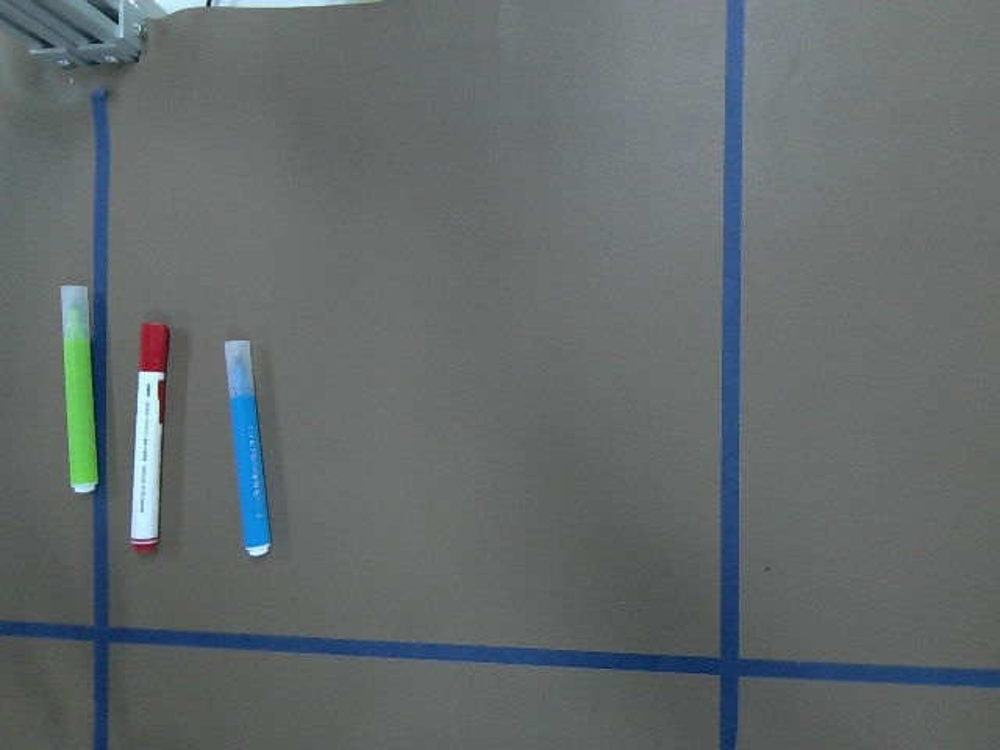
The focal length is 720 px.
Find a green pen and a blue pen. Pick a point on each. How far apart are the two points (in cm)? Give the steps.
Green pen: pixel (78, 371), depth: about 46.3 cm
Blue pen: pixel (247, 449), depth: about 44.6 cm
Difference in the image plane: about 12.5 cm
Depth difference = 46.3 - 44.6 = 1.7 cm
Total distance = sqrt(difference in the image plane^2 + depth difference^2) = sqrt(12.5^2 + 1.7^2) = 12.6 cm
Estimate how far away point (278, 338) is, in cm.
45.5
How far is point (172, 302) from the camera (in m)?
0.465
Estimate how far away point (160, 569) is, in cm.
46.3
